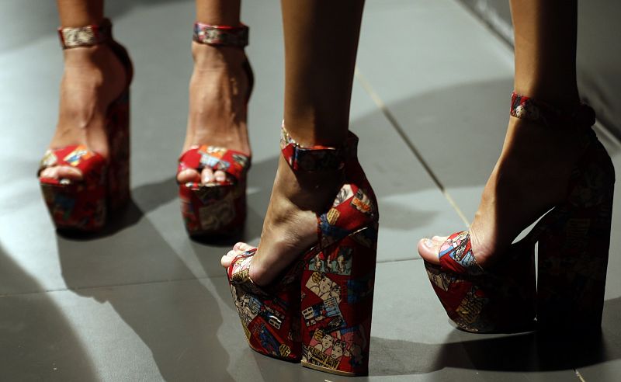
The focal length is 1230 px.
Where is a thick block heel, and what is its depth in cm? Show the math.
Pixel: (339, 304)
Opposite edges: (330, 371), (352, 233)
Span in the image = sqrt((352 - 330)**2 + (371 - 233)**2) = 140 px
Actual span ~ 14.6 cm
Distance from the camera = focal length * actual span / span in the image = 1230 * 14.6 / 140 = 128.3 cm
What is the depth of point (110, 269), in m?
1.57
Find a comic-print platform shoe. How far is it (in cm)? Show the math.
Pixel: (320, 275)
Opposite edges: (301, 361), (350, 133)
Span in the image = sqrt((350 - 301)**2 + (361 - 133)**2) = 233 px
Actual span ~ 24.4 cm
Distance from the camera = focal length * actual span / span in the image = 1230 * 24.4 / 233 = 128.8 cm
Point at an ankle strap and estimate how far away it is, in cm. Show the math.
Pixel: (317, 154)
Opposite edges: (281, 151), (355, 155)
Span in the image = sqrt((355 - 281)**2 + (155 - 151)**2) = 74 px
Actual span ~ 7.5 cm
Distance from the camera = focal length * actual span / span in the image = 1230 * 7.5 / 74 = 124.7 cm
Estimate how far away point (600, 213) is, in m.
1.32
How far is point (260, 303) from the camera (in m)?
1.34
